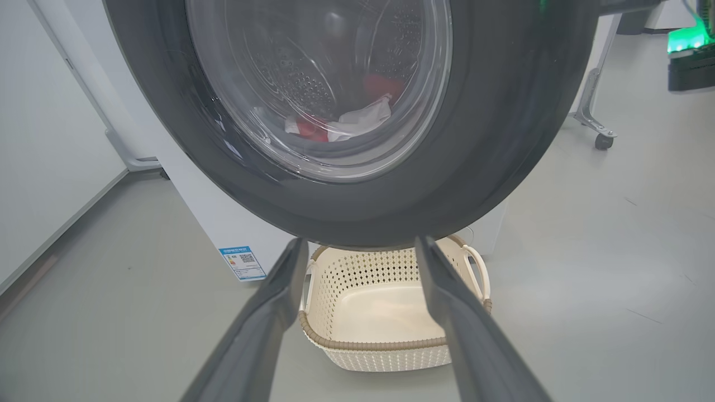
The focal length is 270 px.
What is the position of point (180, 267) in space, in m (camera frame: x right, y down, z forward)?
(-0.395, 0.121, 0.609)

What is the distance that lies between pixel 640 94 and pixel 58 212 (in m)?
2.24

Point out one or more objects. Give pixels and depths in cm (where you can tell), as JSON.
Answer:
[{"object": "clothes", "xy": [347, 120]}, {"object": "machine", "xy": [212, 213], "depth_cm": 50.2}]

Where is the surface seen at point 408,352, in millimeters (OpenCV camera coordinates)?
(67, 183, 360)

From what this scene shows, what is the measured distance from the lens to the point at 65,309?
51.6 cm

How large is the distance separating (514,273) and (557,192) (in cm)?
32.8

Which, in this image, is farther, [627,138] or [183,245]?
[627,138]

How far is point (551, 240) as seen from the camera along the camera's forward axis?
62.9cm

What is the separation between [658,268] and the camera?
0.54 metres

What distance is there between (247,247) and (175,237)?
0.908ft

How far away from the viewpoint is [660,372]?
40.6 centimetres

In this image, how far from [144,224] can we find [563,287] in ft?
3.30

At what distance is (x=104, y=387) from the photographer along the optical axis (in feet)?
1.36

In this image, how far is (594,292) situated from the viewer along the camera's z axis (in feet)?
1.71

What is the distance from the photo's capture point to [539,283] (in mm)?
555

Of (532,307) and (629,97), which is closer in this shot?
(532,307)

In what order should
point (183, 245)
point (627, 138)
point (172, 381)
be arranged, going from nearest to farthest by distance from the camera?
point (172, 381)
point (183, 245)
point (627, 138)

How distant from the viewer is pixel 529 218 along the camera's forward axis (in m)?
0.69
